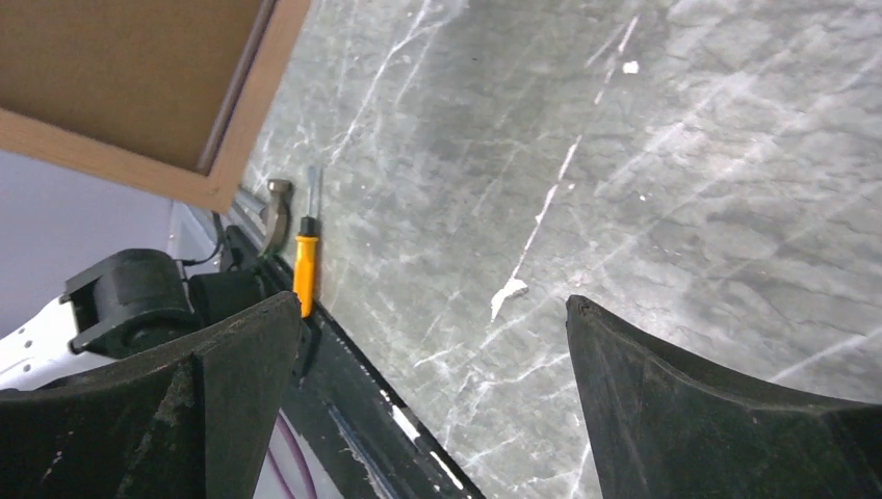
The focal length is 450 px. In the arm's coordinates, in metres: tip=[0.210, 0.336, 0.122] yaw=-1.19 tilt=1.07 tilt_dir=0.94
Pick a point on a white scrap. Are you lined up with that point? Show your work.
White scrap: pixel (516, 288)
Going straight down, the gripper lands at: (588, 280)
Gap right in the picture ≈ -0.044 m
Gap up in the picture ≈ -0.007 m
Picture right, in the arm's axes = (cos(yaw), sin(yaw)) = (cos(-1.19), sin(-1.19)) = (0.372, -0.928)
Picture up, in the arm's axes = (-sin(yaw), cos(yaw)) = (0.928, 0.372)
Move = gap right × picture right + gap up × picture up = -0.044 × (0.372, -0.928) + (-0.007) × (0.928, 0.372) = (-0.023, 0.038) m
New position = tip + move = (0.210, 0.336) + (-0.023, 0.038) = (0.187, 0.374) m
Length of the move = √((-0.023)² + 0.038²) = 0.044 m
Lined up (within 0.02 m)? 0.044 ≥ 0.02, so no
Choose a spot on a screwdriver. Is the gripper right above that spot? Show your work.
Screwdriver: pixel (307, 236)
Going straight down, the gripper lands at: (588, 280)
Gap right in the picture ≈ -0.250 m
Gap up in the picture ≈ 0.020 m
Picture right, in the arm's axes = (cos(yaw), sin(yaw)) = (cos(-1.19), sin(-1.19)) = (0.372, -0.928)
Picture up, in the arm's axes = (-sin(yaw), cos(yaw)) = (0.928, 0.372)
Move = gap right × picture right + gap up × picture up = -0.250 × (0.372, -0.928) + 0.020 × (0.928, 0.372) = (-0.074, 0.239) m
New position = tip + move = (0.210, 0.336) + (-0.074, 0.239) = (0.136, 0.575) m
Length of the move = √((-0.074)² + 0.239²) = 0.250 m
Lined up (within 0.02 m)? 0.250 ≥ 0.02, so no
